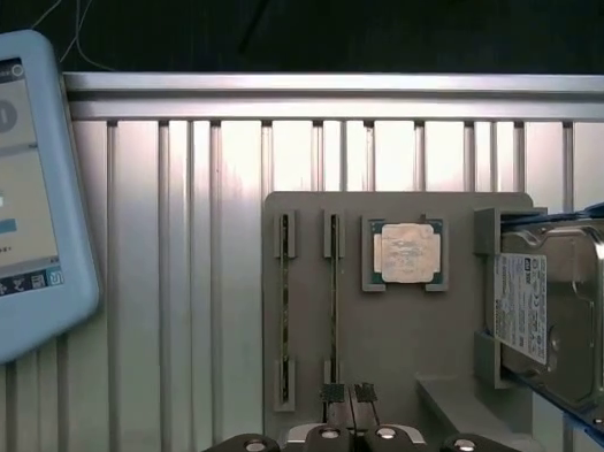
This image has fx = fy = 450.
Need depth of the blue-railed hard drive near (557, 319) from the camera. Give it in cm. Number only.
Answer: 23.2
Need depth of the tablet near (5, 192) from the camera. Give it in cm. Number only.
Answer: 32.9
Need depth of the spot at (520, 0) from the camera. Give it in cm. Number only.
Answer: 119.4
Need depth of the spot at (459, 231) from the camera. Give it in cm. Number only.
Answer: 34.3
Need depth of the spot at (564, 158) from the camera. Give it in cm. Number only.
Answer: 35.4
